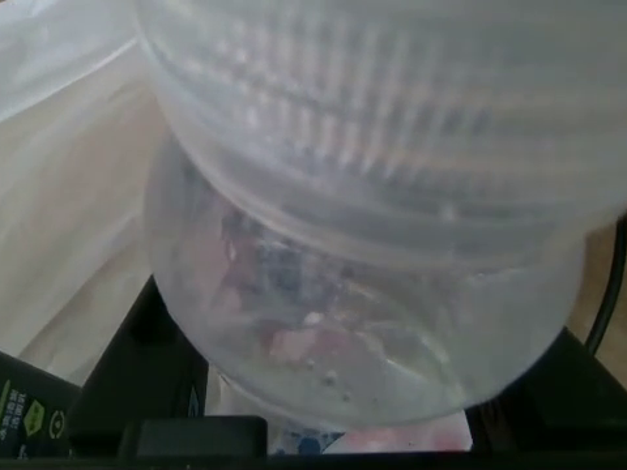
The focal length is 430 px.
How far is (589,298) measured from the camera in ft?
0.670

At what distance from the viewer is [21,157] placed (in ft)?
0.539

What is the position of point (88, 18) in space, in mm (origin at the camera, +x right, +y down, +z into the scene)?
(-92, -89, 167)

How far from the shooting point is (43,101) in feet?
0.534

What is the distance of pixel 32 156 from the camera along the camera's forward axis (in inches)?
6.58

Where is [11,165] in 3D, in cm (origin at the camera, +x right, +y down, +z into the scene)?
(-12.3, -2.8, 16.3)

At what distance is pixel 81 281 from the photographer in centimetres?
18.4

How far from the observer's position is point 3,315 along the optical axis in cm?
16.9

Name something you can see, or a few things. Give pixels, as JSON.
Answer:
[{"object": "clear bottle", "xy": [362, 248]}]

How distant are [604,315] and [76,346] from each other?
0.231m

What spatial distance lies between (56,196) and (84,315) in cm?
5.5

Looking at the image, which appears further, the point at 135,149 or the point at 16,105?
the point at 135,149

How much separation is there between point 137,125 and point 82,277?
77 mm

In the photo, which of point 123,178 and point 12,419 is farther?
point 123,178

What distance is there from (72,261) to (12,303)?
29 millimetres

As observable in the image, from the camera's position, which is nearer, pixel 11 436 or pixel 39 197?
pixel 11 436

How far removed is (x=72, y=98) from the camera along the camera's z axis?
170 millimetres

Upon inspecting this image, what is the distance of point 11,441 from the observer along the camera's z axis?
0.321 ft
